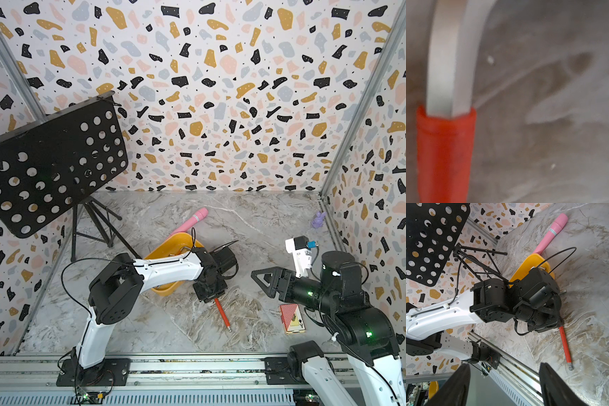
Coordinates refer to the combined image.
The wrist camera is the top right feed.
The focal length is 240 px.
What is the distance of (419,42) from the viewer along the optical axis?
0.174 feet

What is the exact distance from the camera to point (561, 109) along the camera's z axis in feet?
0.25

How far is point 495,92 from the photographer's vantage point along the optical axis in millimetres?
66

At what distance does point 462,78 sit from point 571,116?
36 millimetres

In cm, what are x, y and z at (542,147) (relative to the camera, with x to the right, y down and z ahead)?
(1.0, 1.3, 7.8)

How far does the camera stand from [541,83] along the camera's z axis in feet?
0.23

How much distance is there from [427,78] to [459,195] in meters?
0.03

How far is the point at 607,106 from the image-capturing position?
81 millimetres

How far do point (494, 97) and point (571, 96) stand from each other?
0.02m

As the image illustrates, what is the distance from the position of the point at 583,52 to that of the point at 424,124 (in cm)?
4.3

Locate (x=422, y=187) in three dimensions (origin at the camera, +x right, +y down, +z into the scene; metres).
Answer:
(-0.023, 0.022, 0.060)

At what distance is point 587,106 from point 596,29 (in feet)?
0.06

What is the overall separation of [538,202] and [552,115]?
0.03 meters

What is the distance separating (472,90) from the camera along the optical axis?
0.206ft

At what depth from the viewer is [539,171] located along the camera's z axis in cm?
8.1

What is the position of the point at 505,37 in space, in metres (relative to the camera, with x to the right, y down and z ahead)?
(-0.001, -0.014, 0.062)

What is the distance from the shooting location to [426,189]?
0.194 feet

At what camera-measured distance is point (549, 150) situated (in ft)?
0.26
